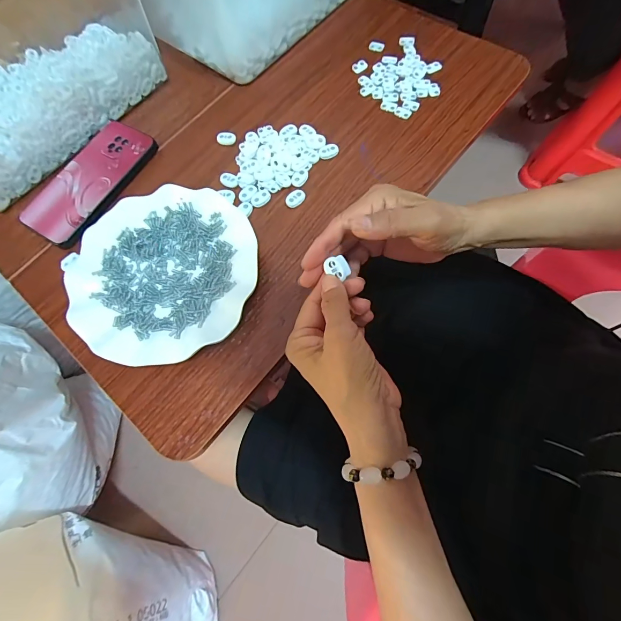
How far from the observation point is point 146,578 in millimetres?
581

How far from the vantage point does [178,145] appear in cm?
41.9

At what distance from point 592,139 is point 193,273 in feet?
3.140

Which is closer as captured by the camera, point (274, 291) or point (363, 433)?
point (363, 433)

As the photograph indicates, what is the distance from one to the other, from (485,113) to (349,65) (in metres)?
0.174

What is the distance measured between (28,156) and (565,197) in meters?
0.555

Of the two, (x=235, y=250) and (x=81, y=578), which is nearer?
(x=235, y=250)

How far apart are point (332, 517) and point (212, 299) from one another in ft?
0.851

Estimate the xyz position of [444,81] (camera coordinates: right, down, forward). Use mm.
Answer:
(158, -270, 404)

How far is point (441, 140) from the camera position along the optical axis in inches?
14.89

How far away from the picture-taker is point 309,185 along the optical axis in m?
0.373

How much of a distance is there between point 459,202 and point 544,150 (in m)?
0.230

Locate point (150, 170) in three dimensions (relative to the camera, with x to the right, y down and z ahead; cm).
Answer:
(-18.7, -16.4, 40.1)

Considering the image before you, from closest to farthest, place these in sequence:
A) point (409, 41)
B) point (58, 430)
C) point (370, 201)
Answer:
point (370, 201) → point (409, 41) → point (58, 430)

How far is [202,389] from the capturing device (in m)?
0.311

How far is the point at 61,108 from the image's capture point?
384 millimetres

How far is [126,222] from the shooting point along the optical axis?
1.182 ft

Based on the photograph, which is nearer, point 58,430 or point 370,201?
point 370,201

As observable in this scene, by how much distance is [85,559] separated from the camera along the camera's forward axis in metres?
0.550

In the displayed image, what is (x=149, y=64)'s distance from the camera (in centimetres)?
42.5

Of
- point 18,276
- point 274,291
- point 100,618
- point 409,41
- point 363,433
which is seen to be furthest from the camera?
point 100,618

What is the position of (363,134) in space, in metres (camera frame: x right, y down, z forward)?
(0.061, -0.202, 0.392)

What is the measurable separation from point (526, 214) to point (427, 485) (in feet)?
1.078
